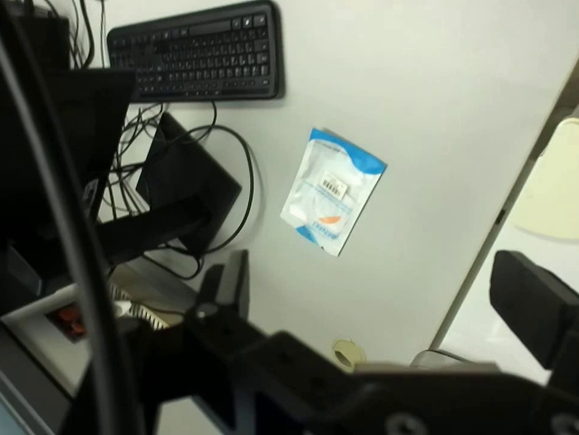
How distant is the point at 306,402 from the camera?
3.12 inches

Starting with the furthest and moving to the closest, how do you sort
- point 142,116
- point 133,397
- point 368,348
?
point 142,116 → point 368,348 → point 133,397

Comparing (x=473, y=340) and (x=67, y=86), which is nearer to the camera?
(x=473, y=340)

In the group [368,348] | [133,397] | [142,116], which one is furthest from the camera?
[142,116]

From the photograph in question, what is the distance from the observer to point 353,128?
2.291 ft

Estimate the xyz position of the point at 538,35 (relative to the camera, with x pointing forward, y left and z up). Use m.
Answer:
(0.518, -0.291, 0.212)

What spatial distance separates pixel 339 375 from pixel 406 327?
0.700 m

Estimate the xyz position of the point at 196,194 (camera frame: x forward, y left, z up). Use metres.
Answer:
(0.976, 0.206, 0.050)

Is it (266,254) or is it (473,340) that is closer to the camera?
(473,340)

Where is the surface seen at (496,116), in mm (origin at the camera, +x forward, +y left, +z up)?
(569, -265, 129)

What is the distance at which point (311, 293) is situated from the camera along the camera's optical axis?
33.42 inches

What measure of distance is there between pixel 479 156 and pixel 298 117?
11.93 inches

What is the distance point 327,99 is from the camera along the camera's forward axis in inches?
28.00

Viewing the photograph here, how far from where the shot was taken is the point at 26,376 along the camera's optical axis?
836mm

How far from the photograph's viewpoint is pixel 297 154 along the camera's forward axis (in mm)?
780

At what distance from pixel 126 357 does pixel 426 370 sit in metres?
0.064

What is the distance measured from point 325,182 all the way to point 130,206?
1.994ft

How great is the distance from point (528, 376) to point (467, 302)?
0.101 meters

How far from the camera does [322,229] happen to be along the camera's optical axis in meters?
0.787

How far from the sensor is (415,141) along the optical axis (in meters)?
0.643

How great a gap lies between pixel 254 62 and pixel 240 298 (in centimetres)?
72.3

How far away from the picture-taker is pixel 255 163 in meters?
0.844
